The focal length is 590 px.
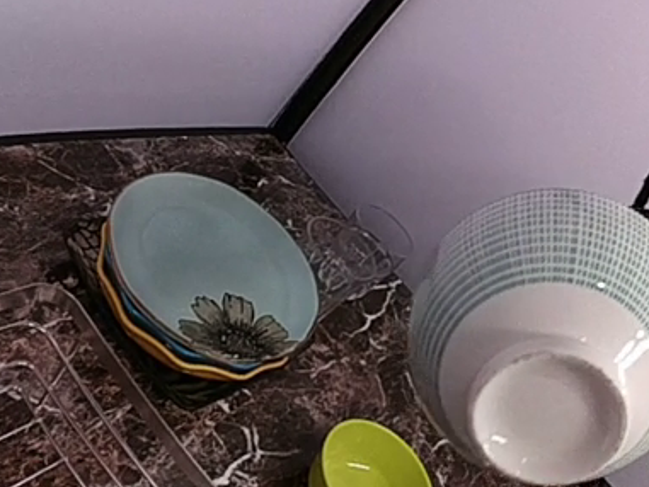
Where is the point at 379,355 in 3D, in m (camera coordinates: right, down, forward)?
(0.061, 0.125, 0.647)

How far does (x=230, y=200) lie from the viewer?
546 mm

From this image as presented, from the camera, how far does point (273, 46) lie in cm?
76.3

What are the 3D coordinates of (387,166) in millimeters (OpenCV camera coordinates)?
(94, -117, 873)

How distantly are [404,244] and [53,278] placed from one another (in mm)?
550

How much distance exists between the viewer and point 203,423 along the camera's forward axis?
0.44 m

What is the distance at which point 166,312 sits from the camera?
1.397 ft

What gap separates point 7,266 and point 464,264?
1.267 feet

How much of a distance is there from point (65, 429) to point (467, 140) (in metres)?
0.64

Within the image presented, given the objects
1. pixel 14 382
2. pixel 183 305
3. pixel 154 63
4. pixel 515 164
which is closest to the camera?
pixel 14 382

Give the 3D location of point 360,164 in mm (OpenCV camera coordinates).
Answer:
(55, -122, 899)

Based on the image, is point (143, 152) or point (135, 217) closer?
point (135, 217)

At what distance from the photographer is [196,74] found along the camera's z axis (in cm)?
69.7

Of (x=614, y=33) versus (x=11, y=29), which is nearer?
(x=11, y=29)

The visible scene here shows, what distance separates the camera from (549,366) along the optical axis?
15.3 centimetres

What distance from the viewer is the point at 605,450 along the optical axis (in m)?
0.15

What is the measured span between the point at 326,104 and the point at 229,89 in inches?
7.68

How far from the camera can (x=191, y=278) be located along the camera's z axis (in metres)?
0.47

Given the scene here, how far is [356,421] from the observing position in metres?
0.47

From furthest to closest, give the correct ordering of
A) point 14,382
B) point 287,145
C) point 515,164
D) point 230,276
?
point 287,145, point 515,164, point 230,276, point 14,382

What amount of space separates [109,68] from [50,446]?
0.40 m

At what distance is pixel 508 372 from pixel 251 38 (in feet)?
2.13

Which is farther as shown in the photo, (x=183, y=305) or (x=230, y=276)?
(x=230, y=276)
